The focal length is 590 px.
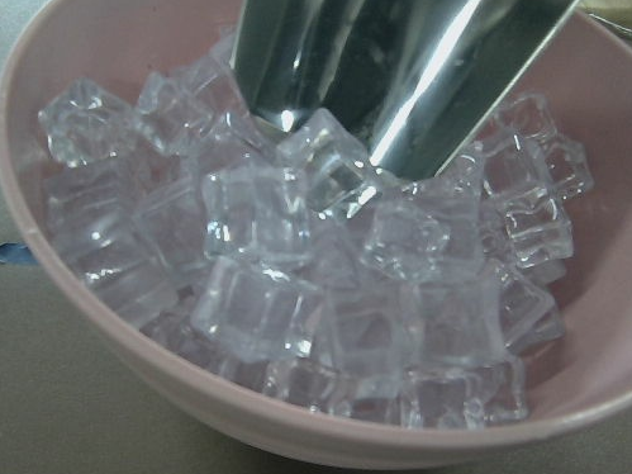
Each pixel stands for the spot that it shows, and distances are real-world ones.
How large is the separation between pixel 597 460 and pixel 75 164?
0.669ft

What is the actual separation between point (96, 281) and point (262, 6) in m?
0.09

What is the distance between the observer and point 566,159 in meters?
0.21

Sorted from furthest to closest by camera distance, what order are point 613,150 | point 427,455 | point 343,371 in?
point 613,150 > point 343,371 > point 427,455

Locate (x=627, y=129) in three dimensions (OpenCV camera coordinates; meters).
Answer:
(0.107, -0.037, 0.206)

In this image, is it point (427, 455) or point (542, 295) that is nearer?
point (427, 455)

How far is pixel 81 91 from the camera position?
182mm

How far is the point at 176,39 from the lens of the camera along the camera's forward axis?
0.717ft

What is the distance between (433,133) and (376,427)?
92 mm

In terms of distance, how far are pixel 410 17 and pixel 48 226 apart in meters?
0.11

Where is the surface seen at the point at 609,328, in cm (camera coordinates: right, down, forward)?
(8.5, 2.7, 17.2)

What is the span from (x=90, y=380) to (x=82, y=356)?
10mm

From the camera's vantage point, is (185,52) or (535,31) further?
(185,52)

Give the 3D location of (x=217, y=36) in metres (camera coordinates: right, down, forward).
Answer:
(-0.038, -0.077, 0.228)

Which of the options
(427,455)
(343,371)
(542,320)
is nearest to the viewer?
(427,455)

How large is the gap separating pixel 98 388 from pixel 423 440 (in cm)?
13.4

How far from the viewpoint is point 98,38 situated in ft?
0.64

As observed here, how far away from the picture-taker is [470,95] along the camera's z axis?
0.533ft

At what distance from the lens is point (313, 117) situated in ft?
0.57

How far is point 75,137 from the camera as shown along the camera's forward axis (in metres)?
0.17

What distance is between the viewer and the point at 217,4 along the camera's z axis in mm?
223

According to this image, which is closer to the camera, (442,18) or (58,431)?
(442,18)

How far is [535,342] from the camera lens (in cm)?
17.7
